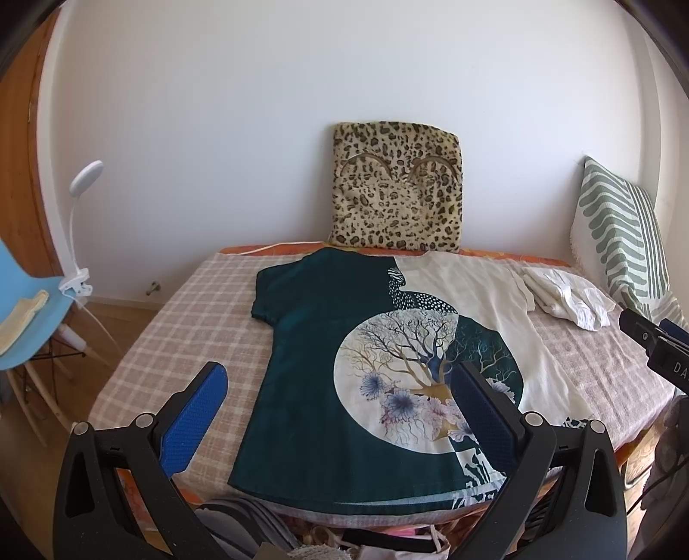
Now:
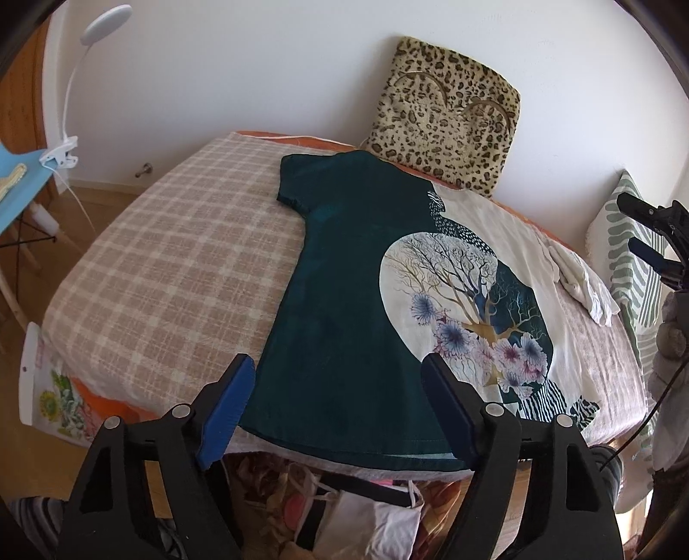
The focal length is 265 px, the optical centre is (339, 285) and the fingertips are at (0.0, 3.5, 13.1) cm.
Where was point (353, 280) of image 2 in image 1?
[312, 375]
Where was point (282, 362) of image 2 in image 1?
[258, 442]
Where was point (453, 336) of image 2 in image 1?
[401, 403]
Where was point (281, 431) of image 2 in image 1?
[258, 487]
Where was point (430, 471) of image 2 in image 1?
[387, 515]
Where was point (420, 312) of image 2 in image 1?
[368, 390]
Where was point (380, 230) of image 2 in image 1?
[339, 323]
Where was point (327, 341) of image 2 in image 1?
[289, 425]
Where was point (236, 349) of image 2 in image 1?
[227, 435]
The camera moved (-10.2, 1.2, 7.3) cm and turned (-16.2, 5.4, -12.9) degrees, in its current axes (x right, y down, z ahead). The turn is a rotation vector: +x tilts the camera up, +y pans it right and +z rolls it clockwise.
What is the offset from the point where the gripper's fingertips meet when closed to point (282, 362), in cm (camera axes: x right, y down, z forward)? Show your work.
Match in image 1: (258, 442)
Lens distortion: too large to triangulate
Depth by eye ≈ 21.1 cm
Right of the camera ≈ -4.7 cm
Down from the camera ≈ 6.4 cm
From the fingertips = (right, down, depth) − fingertips = (-4.7, 6.4, 21.1) − (0.0, 3.5, 13.1) = (-4.7, 2.9, 8.0) cm
Between the fingers? no
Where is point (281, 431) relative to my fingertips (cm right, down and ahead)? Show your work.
Match in image 1: (258, 487)
Lens distortion: too large to triangulate
Depth by eye ≈ 17.1 cm
Right of the camera ≈ -4.3 cm
Down from the camera ≈ 10.7 cm
From the fingertips = (right, down, depth) − fingertips = (-4.3, 10.7, 17.1) − (0.0, 3.5, 13.1) = (-4.3, 7.2, 4.0) cm
Between the fingers? no
